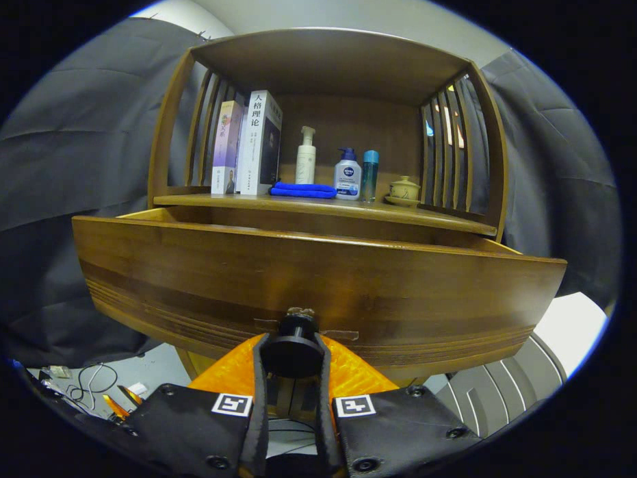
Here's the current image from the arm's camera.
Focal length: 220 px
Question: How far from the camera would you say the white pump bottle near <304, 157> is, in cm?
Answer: 46.7 cm

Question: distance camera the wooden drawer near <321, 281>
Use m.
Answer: 0.136 m

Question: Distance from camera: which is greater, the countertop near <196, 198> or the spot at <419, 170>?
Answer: the spot at <419, 170>

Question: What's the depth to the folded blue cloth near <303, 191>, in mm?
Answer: 427 mm

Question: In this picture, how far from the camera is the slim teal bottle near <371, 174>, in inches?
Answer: 18.7 in

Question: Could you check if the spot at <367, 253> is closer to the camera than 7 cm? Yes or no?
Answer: no

